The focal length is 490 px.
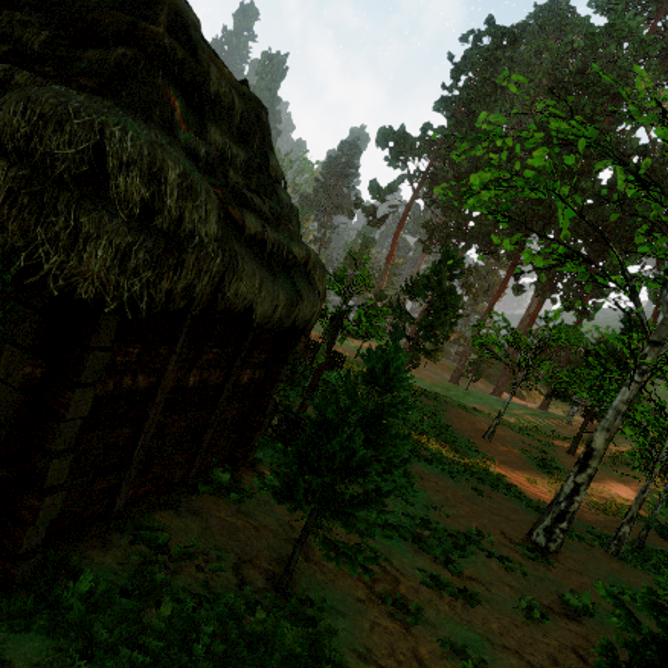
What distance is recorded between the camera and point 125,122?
4.20 meters

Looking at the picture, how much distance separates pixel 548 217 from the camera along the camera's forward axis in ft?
144

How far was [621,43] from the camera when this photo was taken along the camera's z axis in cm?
5441

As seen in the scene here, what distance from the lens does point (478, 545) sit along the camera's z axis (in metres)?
11.7

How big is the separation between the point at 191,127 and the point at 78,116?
5.90 ft

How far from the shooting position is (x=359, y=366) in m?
34.7

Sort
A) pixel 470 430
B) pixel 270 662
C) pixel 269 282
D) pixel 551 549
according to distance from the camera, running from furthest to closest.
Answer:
pixel 470 430 → pixel 551 549 → pixel 269 282 → pixel 270 662

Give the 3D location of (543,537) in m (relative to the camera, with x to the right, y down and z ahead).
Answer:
(5.50, 5.45, 13.11)

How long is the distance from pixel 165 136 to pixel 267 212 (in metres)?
2.55

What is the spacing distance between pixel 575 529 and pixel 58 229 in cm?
1769

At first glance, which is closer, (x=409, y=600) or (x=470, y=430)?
(x=409, y=600)

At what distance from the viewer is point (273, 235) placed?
22.9ft

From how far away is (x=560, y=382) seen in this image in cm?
2330

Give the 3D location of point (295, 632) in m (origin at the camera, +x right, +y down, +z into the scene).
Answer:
(-0.48, 3.62, 5.61)

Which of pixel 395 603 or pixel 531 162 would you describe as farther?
pixel 531 162

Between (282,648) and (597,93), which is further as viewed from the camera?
(597,93)

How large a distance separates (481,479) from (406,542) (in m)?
8.23

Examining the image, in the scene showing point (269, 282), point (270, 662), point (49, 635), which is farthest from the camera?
point (269, 282)

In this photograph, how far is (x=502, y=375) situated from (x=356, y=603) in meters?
46.3

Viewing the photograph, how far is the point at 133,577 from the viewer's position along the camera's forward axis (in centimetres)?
541

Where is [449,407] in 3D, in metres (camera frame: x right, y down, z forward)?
(6.44, 4.34, 28.38)

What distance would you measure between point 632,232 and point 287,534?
143ft

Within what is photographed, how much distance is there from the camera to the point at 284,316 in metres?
7.46
